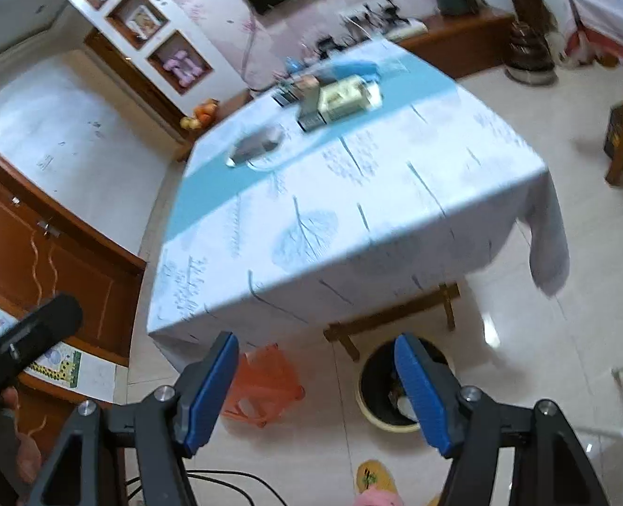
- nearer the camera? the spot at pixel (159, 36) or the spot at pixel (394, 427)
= spot at pixel (394, 427)
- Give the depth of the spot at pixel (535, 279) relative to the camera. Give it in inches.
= 13.9
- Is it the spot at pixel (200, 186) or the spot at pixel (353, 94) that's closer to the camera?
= spot at pixel (353, 94)
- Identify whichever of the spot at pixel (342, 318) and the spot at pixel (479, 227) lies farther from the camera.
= spot at pixel (342, 318)
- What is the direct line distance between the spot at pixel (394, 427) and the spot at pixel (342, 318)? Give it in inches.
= 12.8
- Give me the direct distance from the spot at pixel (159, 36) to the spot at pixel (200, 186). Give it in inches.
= 56.4
